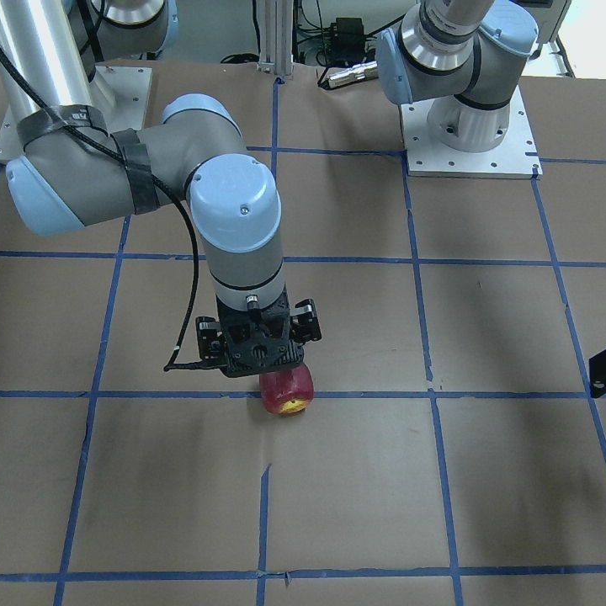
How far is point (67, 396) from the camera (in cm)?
83.6
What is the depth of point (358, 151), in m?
1.09
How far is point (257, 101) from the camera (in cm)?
115.0
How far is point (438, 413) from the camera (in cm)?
84.9
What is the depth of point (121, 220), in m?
0.99
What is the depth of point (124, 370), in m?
0.86
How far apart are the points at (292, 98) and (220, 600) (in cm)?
89.3
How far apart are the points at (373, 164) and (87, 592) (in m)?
0.81
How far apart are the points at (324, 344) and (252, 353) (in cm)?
31.4
